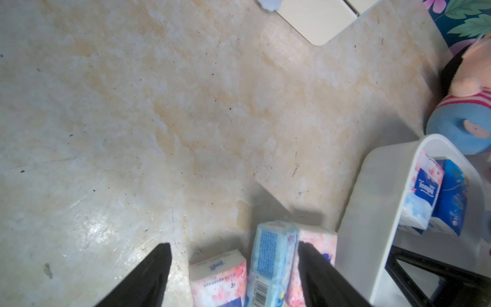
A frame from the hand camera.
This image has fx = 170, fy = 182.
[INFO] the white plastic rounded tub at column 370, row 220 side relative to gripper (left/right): right
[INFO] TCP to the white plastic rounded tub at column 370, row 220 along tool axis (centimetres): 7.3
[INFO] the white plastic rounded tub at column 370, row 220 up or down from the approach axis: down
